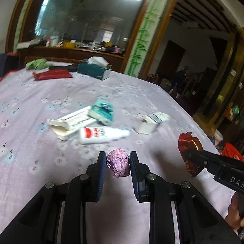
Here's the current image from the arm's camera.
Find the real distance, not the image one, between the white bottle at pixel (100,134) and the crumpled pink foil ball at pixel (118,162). About 9.6 centimeters
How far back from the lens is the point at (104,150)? About 20.0 centimeters
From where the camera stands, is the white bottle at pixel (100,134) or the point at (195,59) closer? The white bottle at pixel (100,134)
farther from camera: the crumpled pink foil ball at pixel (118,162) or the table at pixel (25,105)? The table
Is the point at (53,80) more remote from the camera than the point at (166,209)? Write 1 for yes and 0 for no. 1
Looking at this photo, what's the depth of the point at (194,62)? About 392.2 centimeters
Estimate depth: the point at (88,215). About 10.3 centimeters
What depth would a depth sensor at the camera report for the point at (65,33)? About 81.9 centimeters
